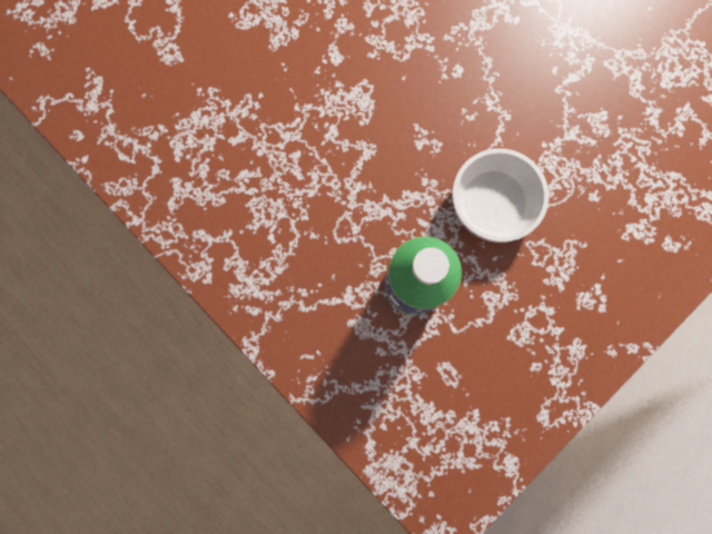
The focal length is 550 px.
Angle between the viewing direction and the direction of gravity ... 8°
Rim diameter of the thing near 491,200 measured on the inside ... 9.5 centimetres
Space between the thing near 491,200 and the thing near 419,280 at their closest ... 4.6 centimetres
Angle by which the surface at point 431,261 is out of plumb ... 90°
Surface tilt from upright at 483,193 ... 90°
